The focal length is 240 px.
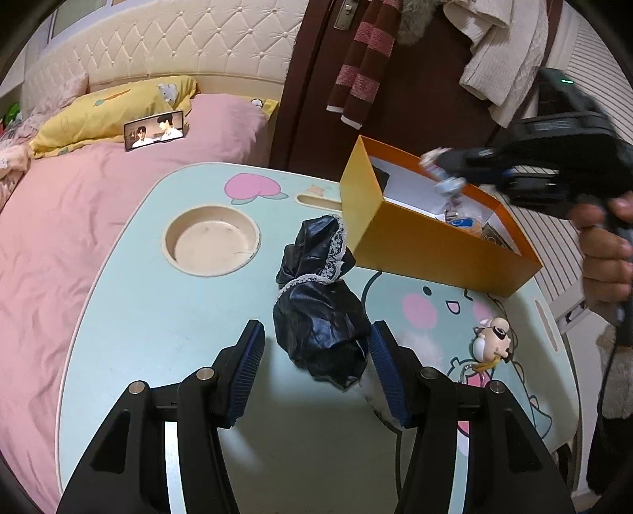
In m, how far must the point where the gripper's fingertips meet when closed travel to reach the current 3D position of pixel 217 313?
0.062

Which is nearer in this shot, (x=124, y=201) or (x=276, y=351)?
(x=276, y=351)

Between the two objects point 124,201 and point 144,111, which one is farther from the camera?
point 144,111

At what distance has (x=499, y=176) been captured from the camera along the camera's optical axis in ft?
0.458

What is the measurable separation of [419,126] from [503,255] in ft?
2.279

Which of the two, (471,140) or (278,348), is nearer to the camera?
(278,348)

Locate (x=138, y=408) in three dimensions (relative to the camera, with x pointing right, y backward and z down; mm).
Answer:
(-56, -51, 45)

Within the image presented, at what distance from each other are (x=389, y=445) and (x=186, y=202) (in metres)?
0.250

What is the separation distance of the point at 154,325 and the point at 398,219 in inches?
6.97

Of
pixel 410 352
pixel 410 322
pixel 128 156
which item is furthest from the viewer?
pixel 128 156

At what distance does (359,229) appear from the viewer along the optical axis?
0.617 ft

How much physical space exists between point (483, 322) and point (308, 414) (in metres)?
0.177

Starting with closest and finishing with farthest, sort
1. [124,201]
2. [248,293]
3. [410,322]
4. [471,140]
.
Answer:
[248,293]
[410,322]
[124,201]
[471,140]

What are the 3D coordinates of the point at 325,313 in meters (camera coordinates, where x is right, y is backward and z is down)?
(0.005, -0.120, 0.024)

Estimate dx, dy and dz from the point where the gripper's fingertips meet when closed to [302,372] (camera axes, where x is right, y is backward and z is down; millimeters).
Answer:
(-7, -2, 29)

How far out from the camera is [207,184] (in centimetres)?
22.3

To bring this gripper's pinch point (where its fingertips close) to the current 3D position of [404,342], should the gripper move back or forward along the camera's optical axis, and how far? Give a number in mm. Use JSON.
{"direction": "forward", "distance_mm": 34}

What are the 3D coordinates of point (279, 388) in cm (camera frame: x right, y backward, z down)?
(-2.0, -12.3, 7.0)

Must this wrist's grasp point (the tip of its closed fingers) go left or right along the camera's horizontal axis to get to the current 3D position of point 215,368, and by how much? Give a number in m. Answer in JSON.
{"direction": "left", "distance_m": 0.037}

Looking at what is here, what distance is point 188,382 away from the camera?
67mm

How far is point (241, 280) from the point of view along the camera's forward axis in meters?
0.163

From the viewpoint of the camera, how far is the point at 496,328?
0.159 metres

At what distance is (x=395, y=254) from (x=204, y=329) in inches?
5.96

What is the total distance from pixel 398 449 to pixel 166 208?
25.9cm

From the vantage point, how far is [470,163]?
0.142 m

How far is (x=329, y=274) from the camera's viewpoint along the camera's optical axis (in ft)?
0.432

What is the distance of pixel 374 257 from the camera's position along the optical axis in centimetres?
19.4
